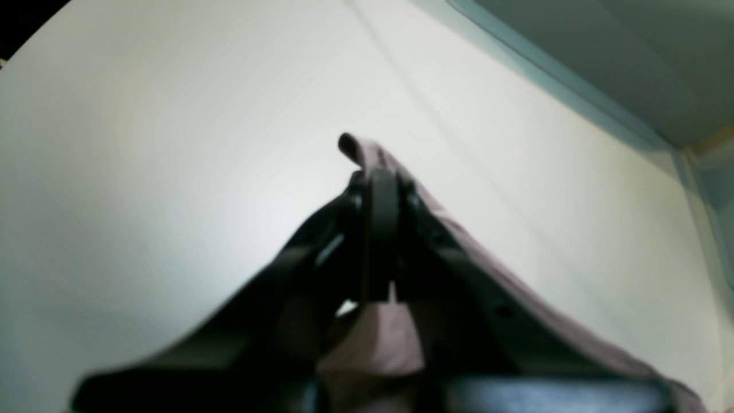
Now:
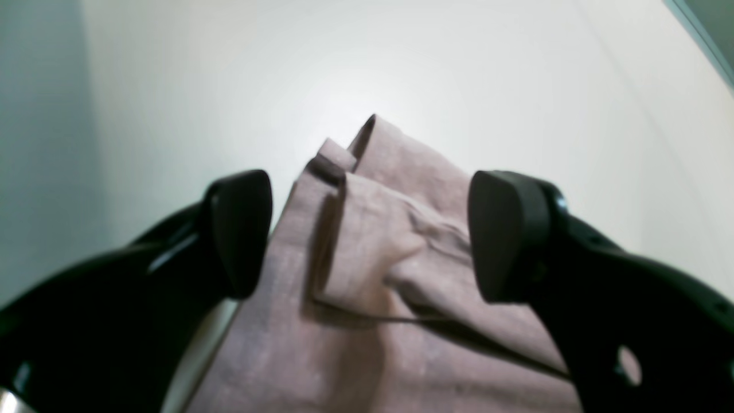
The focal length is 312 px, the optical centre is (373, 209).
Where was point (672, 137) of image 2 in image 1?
[565, 248]
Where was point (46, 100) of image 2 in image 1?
out of view
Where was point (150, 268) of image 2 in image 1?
on the gripper
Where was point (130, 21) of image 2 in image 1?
out of view
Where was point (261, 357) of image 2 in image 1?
out of view
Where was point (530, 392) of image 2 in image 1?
out of view
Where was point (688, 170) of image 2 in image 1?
[585, 281]
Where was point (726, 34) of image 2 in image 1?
[612, 109]
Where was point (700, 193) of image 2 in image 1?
[601, 302]
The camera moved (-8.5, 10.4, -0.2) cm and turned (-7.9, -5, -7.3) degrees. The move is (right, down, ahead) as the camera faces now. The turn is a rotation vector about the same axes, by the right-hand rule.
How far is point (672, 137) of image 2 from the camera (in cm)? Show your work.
In image 1: (565, 248)
Lens distortion: small
Without the rotation = (565, 248) rotated by (7.9, 5, 7.3) degrees = (598, 233)
Parallax in y = 233 - 137 = 96 px
Pixels from centre = 233 - 209 = 24 px
Depth = (focal length * move down - pixels from centre * move ahead) / parallax = (312 * 10.4 - 24 * (-0.2)) / 96 = (3244.8 - (-4.8)) / 96 = 3249.6 / 96 = 33.9 cm
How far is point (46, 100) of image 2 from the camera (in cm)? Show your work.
In image 1: out of view, so can't triangulate
Depth ~ 12.8 cm
